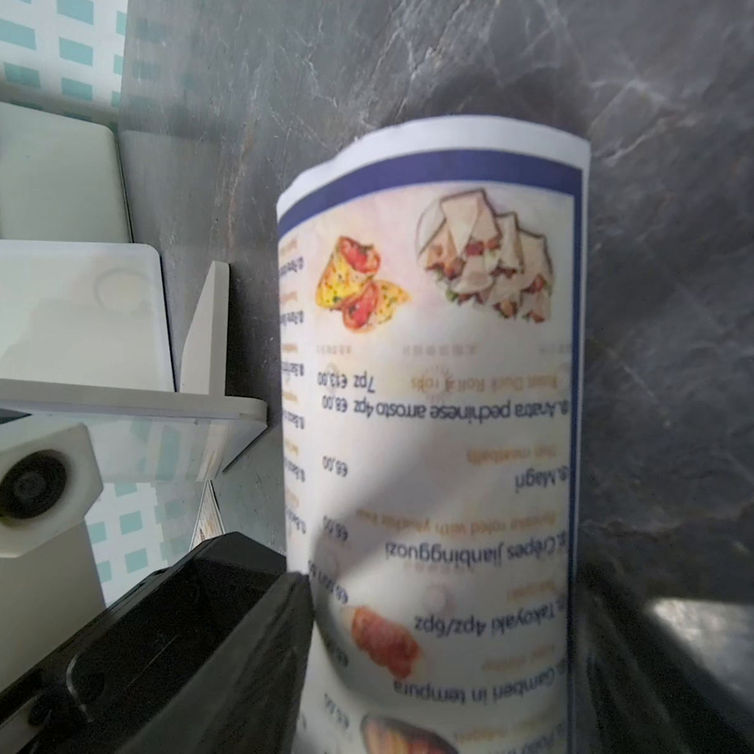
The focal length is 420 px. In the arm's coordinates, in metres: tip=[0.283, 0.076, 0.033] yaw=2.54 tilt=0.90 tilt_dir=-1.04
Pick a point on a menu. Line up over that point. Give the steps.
Menu: pixel (434, 242)
Where the gripper would land: (437, 606)
Offset right in the image ≈ 0.007 m
Offset up in the image ≈ 0.073 m
Image right, in the arm's axes = (cos(yaw), sin(yaw)) = (cos(2.54), sin(2.54)) = (-0.824, 0.566)
Image up, in the arm's axes = (-sin(yaw), cos(yaw)) = (-0.566, -0.824)
Move = offset right · image right + offset up · image up = 0.007 · (-0.824, 0.566) + 0.073 · (-0.566, -0.824) = (-0.047, -0.056) m
Goal = tip + move = (0.283, 0.076) + (-0.047, -0.056) = (0.236, 0.020) m
Length of the move = √((-0.047)² + (-0.056)²) = 0.073 m
Lined up already (within 0.02 m)? 0.073 ≥ 0.02, so no
